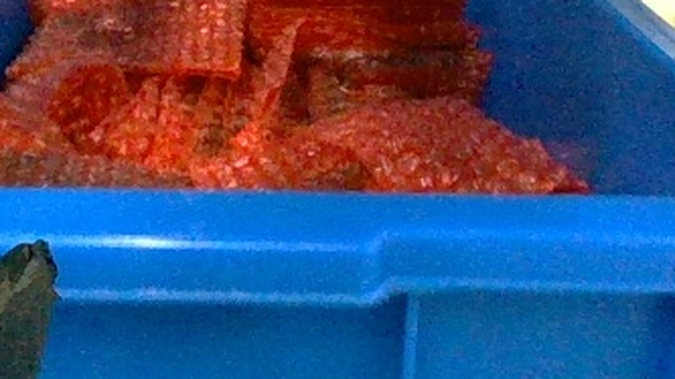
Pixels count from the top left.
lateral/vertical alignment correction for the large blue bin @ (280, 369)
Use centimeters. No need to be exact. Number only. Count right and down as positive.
[-2, 9]
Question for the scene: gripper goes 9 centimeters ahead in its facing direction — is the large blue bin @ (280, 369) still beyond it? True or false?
False
